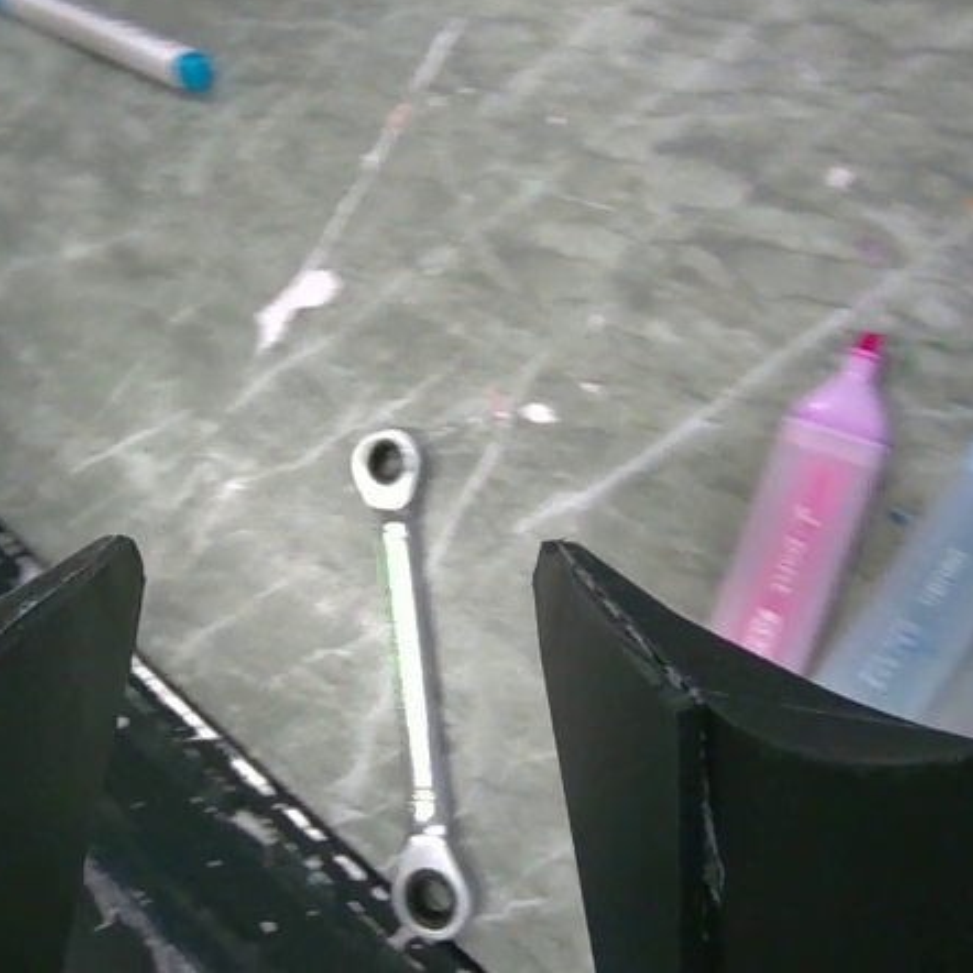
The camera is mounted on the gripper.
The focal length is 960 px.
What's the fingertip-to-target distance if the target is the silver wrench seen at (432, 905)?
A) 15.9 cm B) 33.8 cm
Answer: A
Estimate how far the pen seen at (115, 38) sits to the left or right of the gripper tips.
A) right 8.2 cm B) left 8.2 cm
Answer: B
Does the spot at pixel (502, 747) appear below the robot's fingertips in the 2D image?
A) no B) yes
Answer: B
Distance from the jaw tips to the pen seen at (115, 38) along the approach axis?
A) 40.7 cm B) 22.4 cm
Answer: B
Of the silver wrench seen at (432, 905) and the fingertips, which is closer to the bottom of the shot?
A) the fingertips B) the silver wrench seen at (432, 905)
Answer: B
